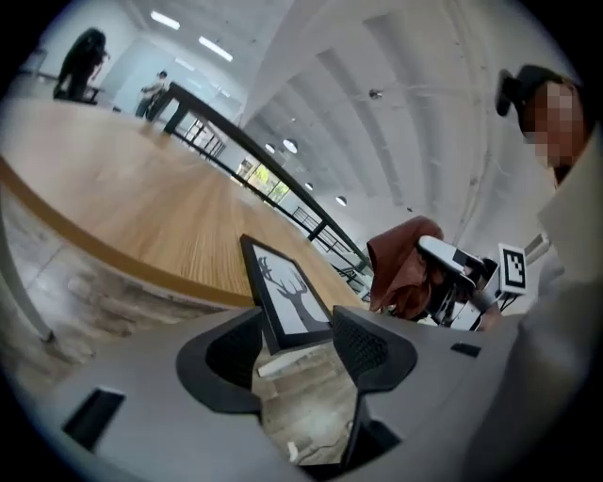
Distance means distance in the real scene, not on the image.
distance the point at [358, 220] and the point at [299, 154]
roughly 4.82 meters
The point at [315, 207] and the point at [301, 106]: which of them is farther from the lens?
The point at [301, 106] sits farther back.
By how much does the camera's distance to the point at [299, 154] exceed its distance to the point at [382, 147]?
Estimated 3.72 meters.
